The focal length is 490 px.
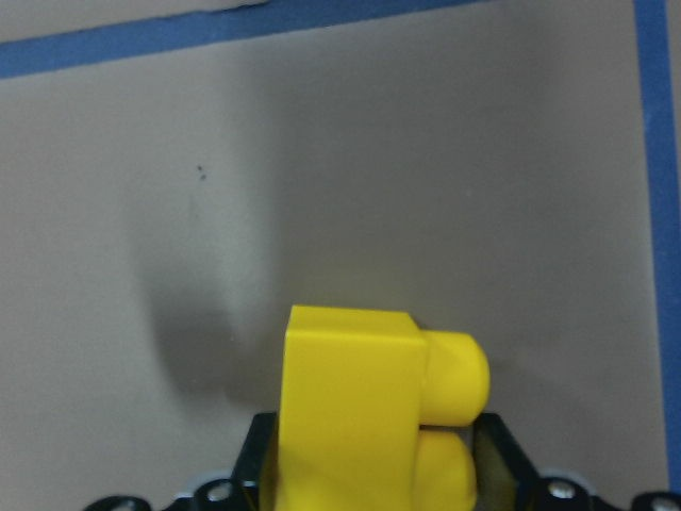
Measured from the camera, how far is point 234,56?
5.88 inches

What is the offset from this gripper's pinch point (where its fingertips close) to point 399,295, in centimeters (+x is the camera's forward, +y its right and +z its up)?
(0.1, 0.6, 4.5)

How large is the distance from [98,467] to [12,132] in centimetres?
11.1

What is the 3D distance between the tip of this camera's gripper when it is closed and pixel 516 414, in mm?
47

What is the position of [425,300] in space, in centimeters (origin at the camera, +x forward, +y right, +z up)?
(16.2, 2.7, -1.4)

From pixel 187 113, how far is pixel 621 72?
136mm

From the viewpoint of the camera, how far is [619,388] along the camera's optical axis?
168 mm

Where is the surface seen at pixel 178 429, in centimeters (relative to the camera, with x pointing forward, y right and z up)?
(16.4, -5.5, -5.7)

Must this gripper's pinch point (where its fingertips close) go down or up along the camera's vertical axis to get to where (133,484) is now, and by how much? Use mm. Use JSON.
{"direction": "down", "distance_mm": 19}

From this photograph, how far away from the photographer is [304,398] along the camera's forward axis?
13.1 centimetres

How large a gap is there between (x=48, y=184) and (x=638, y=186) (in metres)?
0.187

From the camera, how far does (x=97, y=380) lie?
0.161 meters

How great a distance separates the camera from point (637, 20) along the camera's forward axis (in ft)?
0.499

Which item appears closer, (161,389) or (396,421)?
(396,421)

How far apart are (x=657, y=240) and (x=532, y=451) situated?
0.270 ft

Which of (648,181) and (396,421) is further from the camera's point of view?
(648,181)

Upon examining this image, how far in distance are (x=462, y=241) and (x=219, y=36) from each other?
3.85 inches

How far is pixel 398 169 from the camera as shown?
0.510 ft

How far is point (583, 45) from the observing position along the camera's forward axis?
0.500 feet

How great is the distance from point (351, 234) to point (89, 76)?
0.304ft

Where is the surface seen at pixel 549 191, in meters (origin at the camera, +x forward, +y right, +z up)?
(0.158, 0.066, 0.021)

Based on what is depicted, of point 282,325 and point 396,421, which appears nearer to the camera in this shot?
point 396,421

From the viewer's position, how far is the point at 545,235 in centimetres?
16.0

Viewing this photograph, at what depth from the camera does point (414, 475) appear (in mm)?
138

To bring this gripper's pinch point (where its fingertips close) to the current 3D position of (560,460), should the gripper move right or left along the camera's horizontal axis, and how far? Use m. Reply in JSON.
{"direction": "right", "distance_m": 0.063}
